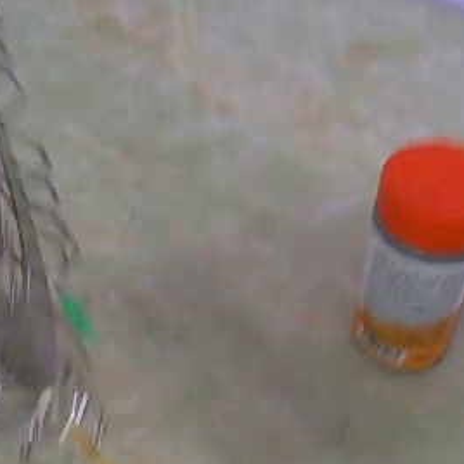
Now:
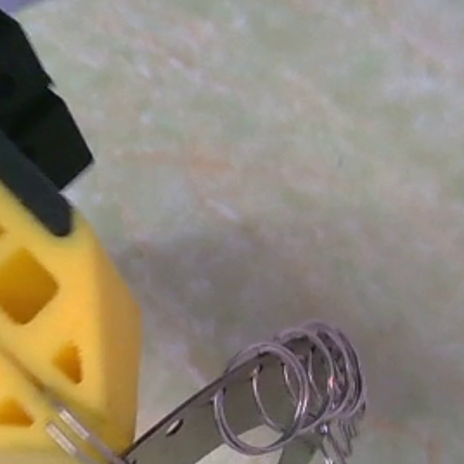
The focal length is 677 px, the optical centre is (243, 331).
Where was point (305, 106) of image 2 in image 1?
[92, 162]
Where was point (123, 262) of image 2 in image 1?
out of view
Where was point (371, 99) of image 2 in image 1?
[162, 146]
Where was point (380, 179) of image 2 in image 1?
[176, 229]
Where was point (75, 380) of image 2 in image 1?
moved
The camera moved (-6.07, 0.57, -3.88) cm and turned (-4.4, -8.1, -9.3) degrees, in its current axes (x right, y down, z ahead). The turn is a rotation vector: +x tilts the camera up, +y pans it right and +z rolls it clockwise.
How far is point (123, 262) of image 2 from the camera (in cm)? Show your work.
Same point in image 1: out of view, so can't triangulate
Depth by eye ≈ 42.1 cm
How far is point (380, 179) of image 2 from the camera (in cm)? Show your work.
Same point in image 1: (176, 229)
Lens distortion: small
Without the rotation = (176, 229) rotated by (4.4, 8.1, 9.3) degrees = (293, 174)
Shift in x = 293 - 380 = -87 px
Pixels from centre = 293 - 243 = 50 px
Depth = (focal length · move right - pixels from centre · move ahead) / shift = (677 · (-6.07) - 50 · (-3.88)) / (-87) = (-4109.39 - (-194)) / (-87) = -3915.39 / (-87) = 45.0 cm
